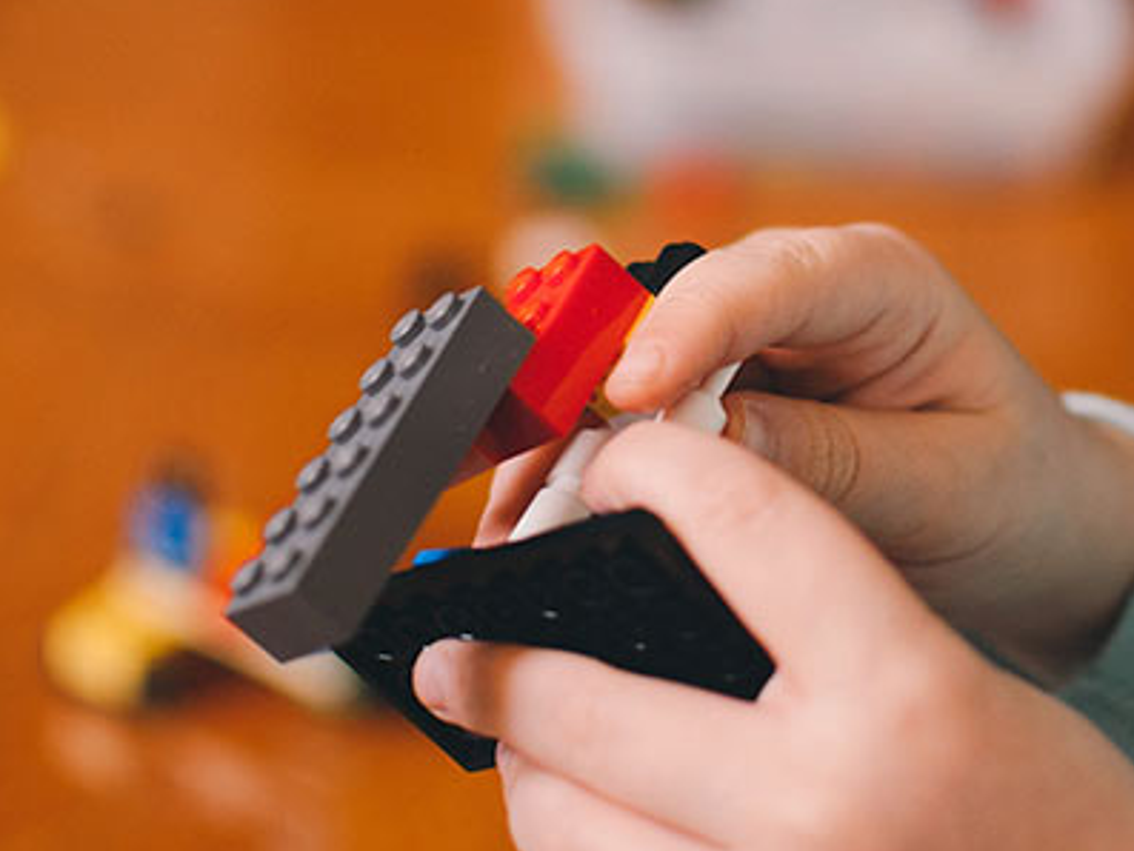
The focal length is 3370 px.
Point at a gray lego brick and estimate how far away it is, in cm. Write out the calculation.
Pixel: (378, 475)
Endpoints: (264, 649), (495, 301)
Size in the image = sqrt((495 - 264)**2 + (649 - 301)**2) = 418 px
True size ~ 4.8 cm
Distance = focal length * true size / size in the image = 3370 * 4.8 / 418 = 38.7 cm
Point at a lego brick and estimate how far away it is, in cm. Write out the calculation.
Pixel: (561, 612)
Endpoints: (344, 646), (726, 606)
Size in the image = sqrt((726 - 344)**2 + (646 - 606)**2) = 384 px
True size ~ 4.4 cm
Distance = focal length * true size / size in the image = 3370 * 4.4 / 384 = 38.6 cm
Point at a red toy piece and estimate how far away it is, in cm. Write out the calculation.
Pixel: (561, 352)
Endpoints: (481, 472), (609, 255)
Size in the image = sqrt((609 - 481)**2 + (472 - 255)**2) = 252 px
True size ~ 3.0 cm
Distance = focal length * true size / size in the image = 3370 * 3.0 / 252 = 40.1 cm
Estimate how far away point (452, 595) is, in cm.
38.9
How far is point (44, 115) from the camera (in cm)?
77.3
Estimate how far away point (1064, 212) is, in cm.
79.0
